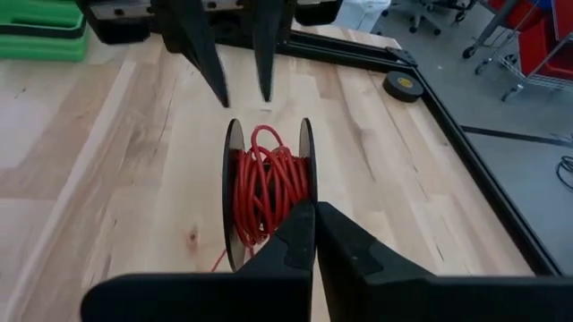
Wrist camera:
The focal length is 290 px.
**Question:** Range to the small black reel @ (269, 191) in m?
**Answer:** 0.117

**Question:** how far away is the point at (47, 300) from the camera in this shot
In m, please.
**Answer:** 0.222

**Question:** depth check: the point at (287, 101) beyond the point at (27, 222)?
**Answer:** Yes.

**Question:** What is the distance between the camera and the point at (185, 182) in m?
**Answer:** 0.321

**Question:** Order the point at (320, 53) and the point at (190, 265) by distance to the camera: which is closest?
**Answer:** point at (190, 265)

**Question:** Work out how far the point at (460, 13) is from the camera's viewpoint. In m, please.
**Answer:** 3.624

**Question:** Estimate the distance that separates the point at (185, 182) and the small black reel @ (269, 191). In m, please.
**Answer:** 0.230

